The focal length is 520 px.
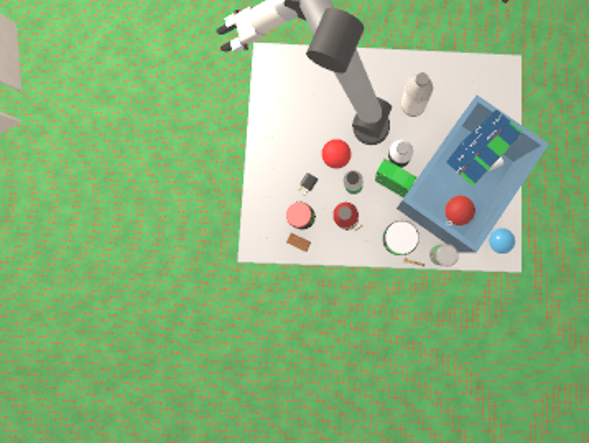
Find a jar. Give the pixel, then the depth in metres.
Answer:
[400, 237], 1.215 metres

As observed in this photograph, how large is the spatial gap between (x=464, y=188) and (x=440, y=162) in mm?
96

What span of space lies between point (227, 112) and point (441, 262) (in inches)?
48.17

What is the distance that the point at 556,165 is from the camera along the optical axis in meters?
1.931

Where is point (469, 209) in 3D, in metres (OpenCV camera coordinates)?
(0.437, -0.027, 1.250)

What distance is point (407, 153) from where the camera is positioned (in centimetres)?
124.5

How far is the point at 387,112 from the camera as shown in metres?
1.234

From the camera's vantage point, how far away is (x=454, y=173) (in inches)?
52.45

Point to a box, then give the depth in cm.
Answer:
[484, 147], 105.4 cm

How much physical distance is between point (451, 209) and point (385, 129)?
0.273 metres

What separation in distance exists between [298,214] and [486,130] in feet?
1.606

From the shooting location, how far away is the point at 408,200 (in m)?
1.131

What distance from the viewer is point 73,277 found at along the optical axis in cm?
215.2

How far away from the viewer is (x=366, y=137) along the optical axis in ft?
4.386

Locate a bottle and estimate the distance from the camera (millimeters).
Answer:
(417,94), 1193 millimeters

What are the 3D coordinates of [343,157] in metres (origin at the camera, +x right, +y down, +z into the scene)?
(0.124, -0.164, 1.311)

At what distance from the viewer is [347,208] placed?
1.171 metres
